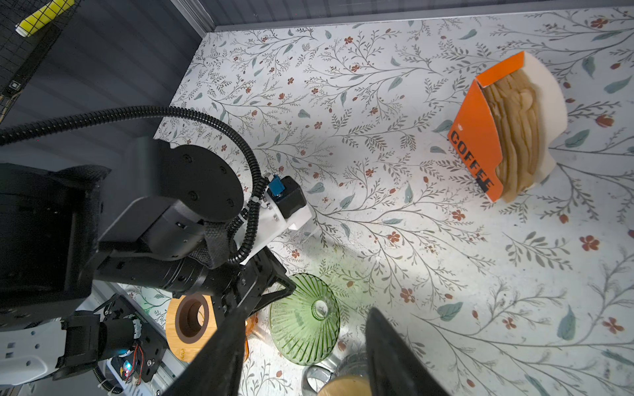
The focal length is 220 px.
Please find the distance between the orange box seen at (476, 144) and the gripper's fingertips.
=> 30.3cm.
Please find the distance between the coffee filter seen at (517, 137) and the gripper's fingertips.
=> 29.8cm.
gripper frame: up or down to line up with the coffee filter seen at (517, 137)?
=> Up.
